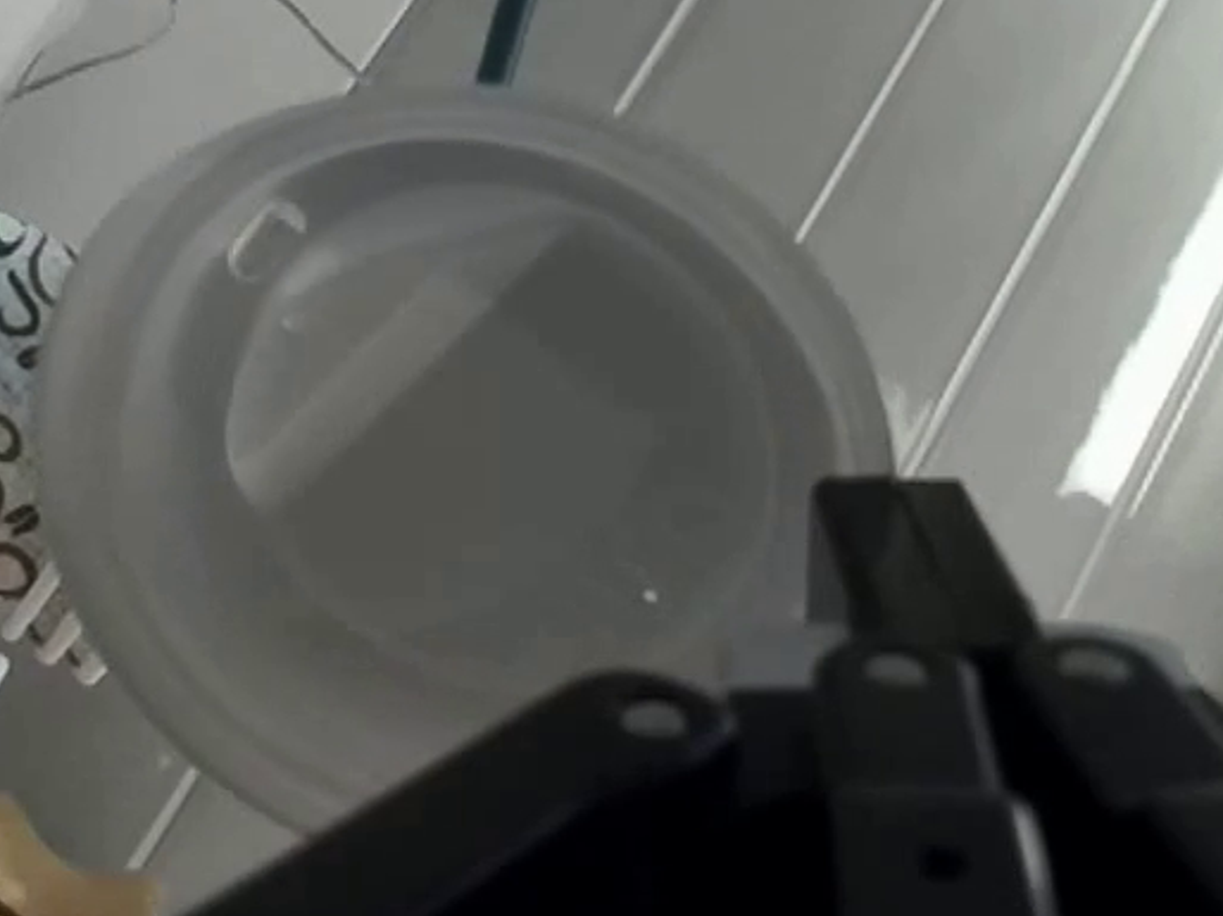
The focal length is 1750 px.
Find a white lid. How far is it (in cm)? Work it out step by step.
Location: (453, 403)
Endpoints: (55, 558), (820, 278)
Apparent size = √((820 − 55)² + (558 − 278)²) = 815 px
Real size ≈ 8.8 cm
Distance from the camera = focal length × real size / apparent size = 1750 × 8.8 / 815 = 18.9 cm
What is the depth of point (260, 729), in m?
0.178
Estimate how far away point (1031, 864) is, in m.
0.097
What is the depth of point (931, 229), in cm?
80.7
